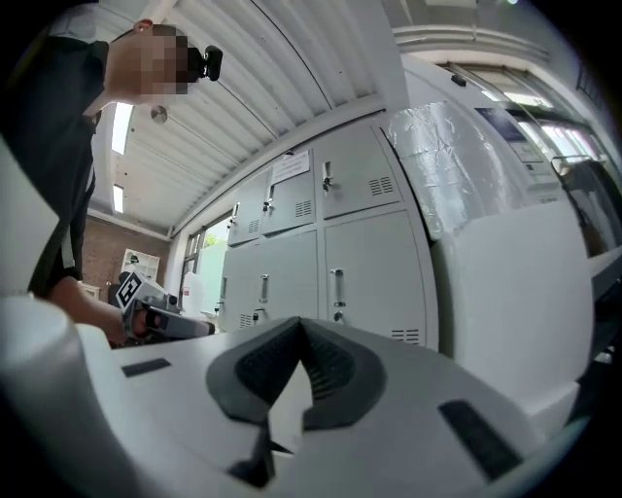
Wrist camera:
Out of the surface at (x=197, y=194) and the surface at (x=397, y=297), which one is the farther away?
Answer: surface at (x=197, y=194)
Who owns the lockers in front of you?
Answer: I can't tell from the photo who owns the lockers.
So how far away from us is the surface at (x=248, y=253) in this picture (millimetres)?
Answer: 673
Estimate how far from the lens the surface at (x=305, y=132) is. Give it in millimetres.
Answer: 1305
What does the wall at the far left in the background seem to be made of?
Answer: Brick
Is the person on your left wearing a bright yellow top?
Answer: No, the person's top is dark, not bright yellow.
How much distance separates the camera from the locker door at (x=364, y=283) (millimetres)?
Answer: 388
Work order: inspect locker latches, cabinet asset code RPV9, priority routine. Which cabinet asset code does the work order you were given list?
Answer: RPV9
